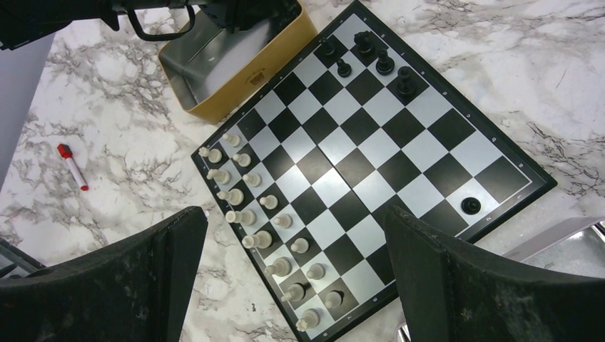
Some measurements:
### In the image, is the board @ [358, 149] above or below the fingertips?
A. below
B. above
B

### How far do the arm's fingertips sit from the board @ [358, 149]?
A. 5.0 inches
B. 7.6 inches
B

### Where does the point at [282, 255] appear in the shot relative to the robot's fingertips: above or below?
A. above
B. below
B

